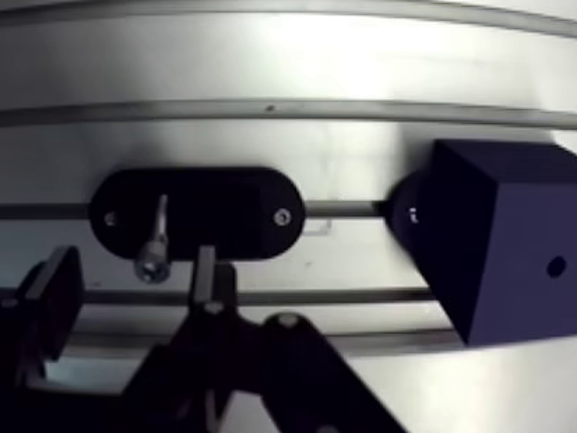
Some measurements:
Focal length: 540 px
Query: Tell me the distance between the camera and the spot at x=90, y=239. I need it in inches. Tell me briefly.
Result: The spot at x=90, y=239 sits 10.2 inches from the camera.
Query: The spot at x=537, y=224 and the spot at x=278, y=126: which one is nearer to the camera? Answer in a sentence.
Result: When the spot at x=537, y=224 and the spot at x=278, y=126 are compared by distance to the camera, the closer is the spot at x=537, y=224.
Query: Could you estimate how far the spot at x=354, y=62 is from the camera? I need it in inches. Answer in a sentence.
Result: The range from the camera to the spot at x=354, y=62 is 9.5 inches.
Query: What's the camera's distance to the spot at x=338, y=288? I need it in inches. Answer in a sentence.
Result: The estimated depth of the spot at x=338, y=288 from the camera is 11.1 inches.
Query: What distance is the spot at x=183, y=159 from the camera at? I need it in inches. Answer in a sentence.
Result: The distance between the lens and the spot at x=183, y=159 is 9.9 inches.
Query: How much distance separates the camera from the spot at x=344, y=275? I need it in inches. Answer in a sentence.
Result: The range from the camera to the spot at x=344, y=275 is 11.0 inches.
